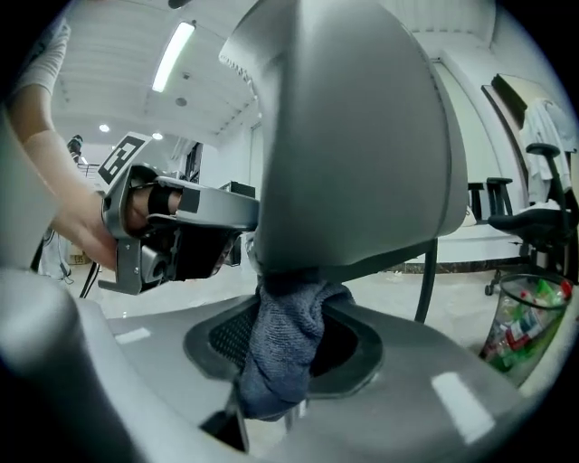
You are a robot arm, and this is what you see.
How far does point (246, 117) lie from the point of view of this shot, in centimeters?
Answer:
228.9 cm
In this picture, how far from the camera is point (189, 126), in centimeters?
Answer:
238.1 cm
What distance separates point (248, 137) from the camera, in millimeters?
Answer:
2512 mm
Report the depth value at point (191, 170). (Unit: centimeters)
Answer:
572.8 cm
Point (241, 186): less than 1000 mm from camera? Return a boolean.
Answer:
false
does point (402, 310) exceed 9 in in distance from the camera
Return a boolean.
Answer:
true
